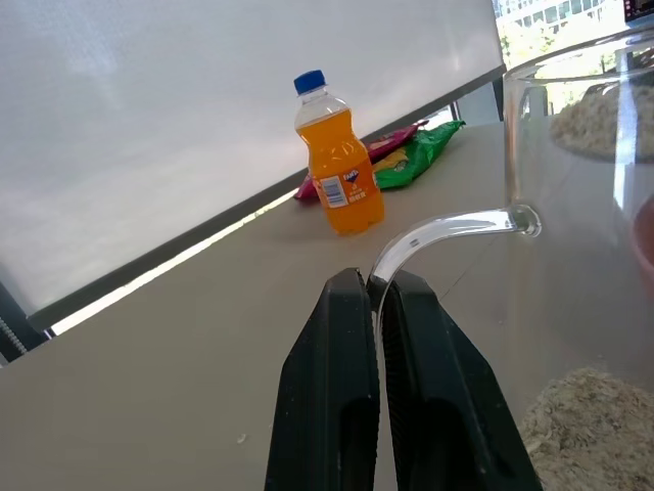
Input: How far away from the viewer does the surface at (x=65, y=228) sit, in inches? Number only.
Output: 23
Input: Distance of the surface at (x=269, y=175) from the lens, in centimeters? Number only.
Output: 77
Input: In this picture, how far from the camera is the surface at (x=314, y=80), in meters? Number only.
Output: 0.38
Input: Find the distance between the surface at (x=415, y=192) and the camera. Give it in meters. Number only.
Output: 0.47
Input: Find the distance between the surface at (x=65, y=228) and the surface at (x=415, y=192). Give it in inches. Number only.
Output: 19
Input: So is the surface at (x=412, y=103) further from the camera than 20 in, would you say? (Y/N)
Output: Y
